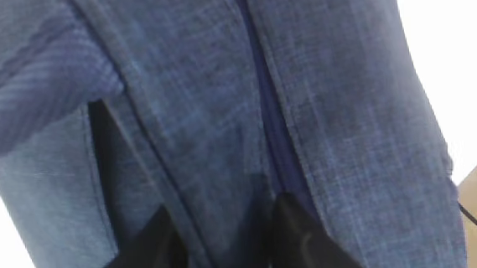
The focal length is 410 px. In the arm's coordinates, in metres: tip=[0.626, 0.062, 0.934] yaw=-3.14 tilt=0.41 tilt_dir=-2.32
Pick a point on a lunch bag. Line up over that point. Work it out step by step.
Lunch bag: pixel (207, 79)
Going straight down, the gripper lands at: (232, 236)
Gap right in the image: about -0.013 m
Gap up in the image: about 0.046 m
Image right, in the arm's axes = (cos(yaw), sin(yaw)) = (cos(-3.14), sin(-3.14)) = (-1.000, -0.002)
Image up, in the arm's axes = (-sin(yaw), cos(yaw)) = (0.002, -1.000)
Move = gap right * image right + gap up * image up = -0.013 * (-1.000, -0.002) + 0.046 * (0.002, -1.000) = (0.013, -0.046) m
New position = tip + move = (0.626, 0.062) + (0.013, -0.046) = (0.639, 0.016) m
Length of the move = sqrt(0.013^2 + (-0.046)^2) = 0.048 m
Lined up already (within 0.02 m)? 0.048 >= 0.02, so no
